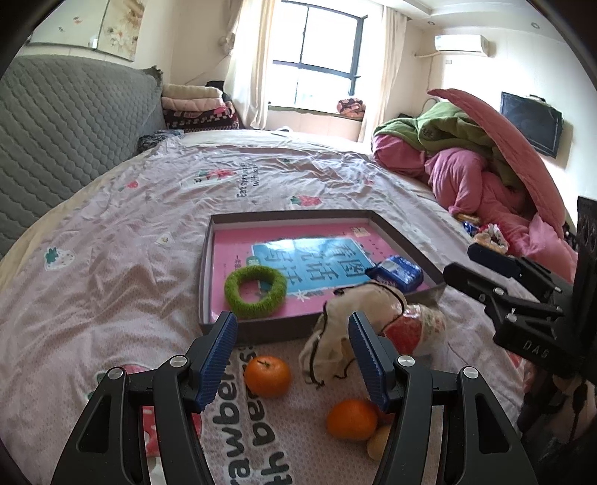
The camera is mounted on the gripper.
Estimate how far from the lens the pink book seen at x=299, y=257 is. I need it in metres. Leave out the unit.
0.32
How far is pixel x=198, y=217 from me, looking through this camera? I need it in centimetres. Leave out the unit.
39
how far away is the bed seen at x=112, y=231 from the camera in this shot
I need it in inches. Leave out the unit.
12
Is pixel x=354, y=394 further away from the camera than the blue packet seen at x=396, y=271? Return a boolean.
false
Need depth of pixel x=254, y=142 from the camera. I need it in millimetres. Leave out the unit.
1102
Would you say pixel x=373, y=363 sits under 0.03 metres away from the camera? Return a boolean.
false
